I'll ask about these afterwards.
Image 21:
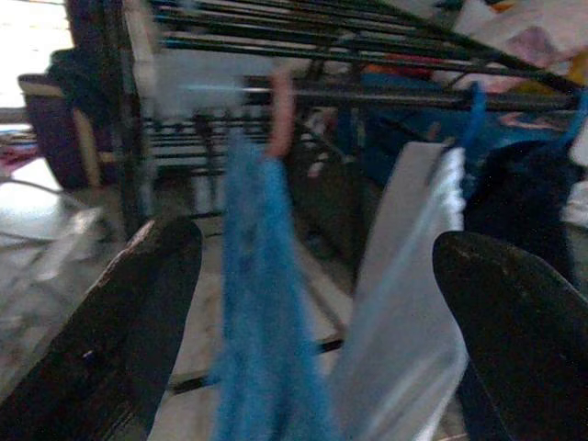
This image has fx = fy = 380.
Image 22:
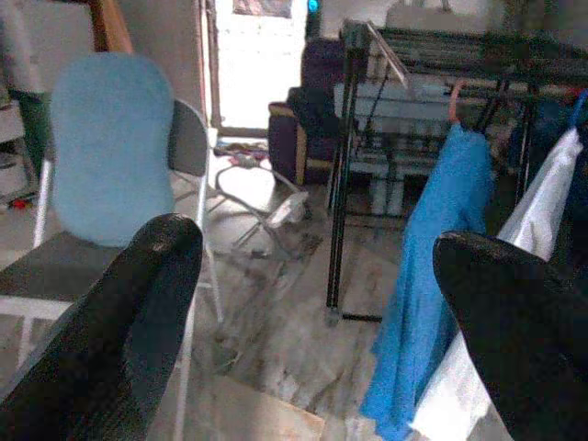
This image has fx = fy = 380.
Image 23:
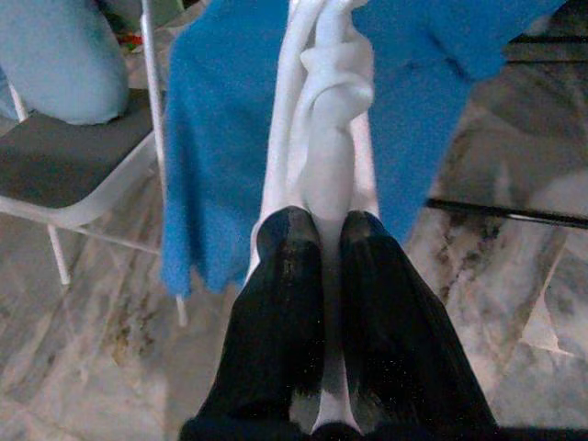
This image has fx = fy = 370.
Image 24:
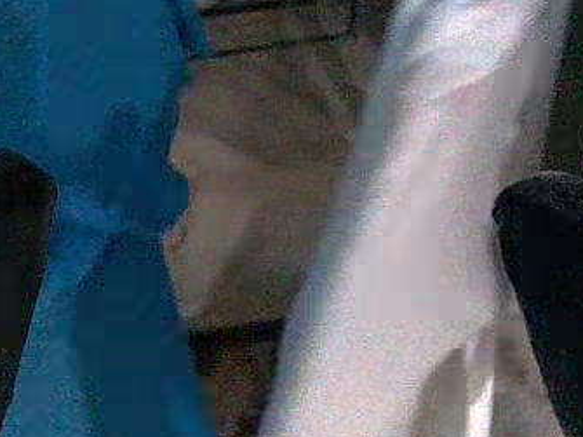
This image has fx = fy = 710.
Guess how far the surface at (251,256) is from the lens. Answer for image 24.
~100.7 centimeters
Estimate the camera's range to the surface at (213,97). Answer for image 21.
~23.1 centimeters
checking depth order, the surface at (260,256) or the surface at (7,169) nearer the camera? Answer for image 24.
the surface at (7,169)
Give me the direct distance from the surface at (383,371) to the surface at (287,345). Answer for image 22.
~52.6 centimeters
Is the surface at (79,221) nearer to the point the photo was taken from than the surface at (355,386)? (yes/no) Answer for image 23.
no
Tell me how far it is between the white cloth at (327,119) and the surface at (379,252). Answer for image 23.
~4.2 centimeters
